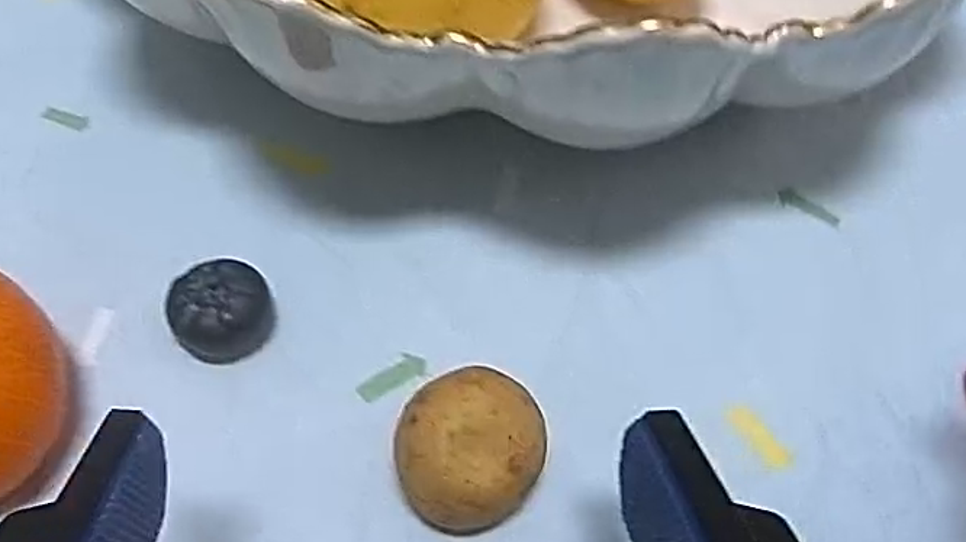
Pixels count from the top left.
The answer for where the blueberry is vertically in the image relative to the small brown round fruit near (472, 445) is up.
If the robot picked up the white scalloped bowl near (865, 68), it would carry it to the blueberry by moving it to the left in the frame.
camera-frame move from the white scalloped bowl near (865, 68) to the small brown round fruit near (472, 445): 8 cm left, 7 cm down and 2 cm back
